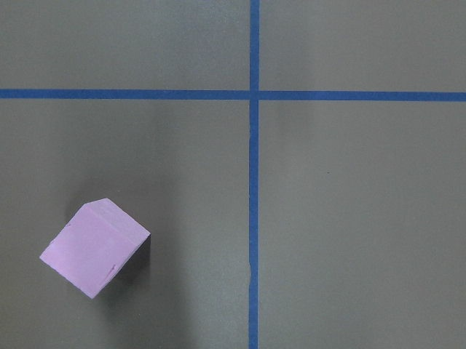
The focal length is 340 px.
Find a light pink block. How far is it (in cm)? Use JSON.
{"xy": [97, 241], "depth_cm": 29.3}
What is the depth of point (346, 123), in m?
0.363
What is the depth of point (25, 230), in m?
0.352
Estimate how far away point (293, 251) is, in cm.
36.4
